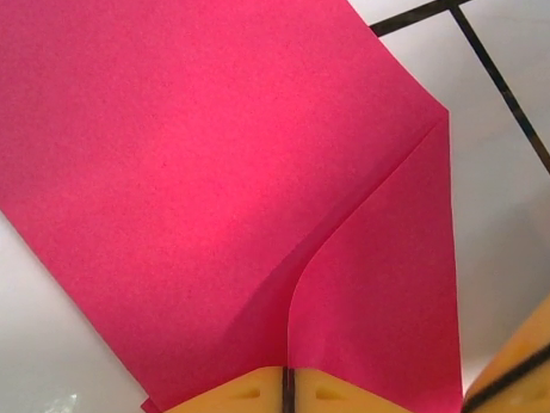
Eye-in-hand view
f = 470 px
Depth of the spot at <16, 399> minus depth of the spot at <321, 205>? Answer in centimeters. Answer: -2.4
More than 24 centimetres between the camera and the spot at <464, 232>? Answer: no
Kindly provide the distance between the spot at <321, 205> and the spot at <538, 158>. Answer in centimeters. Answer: 6.7
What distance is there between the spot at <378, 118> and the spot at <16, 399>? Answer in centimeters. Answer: 9.9
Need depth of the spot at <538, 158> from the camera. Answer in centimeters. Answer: 12.9
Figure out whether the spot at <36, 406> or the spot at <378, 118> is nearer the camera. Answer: spot at <36, 406>
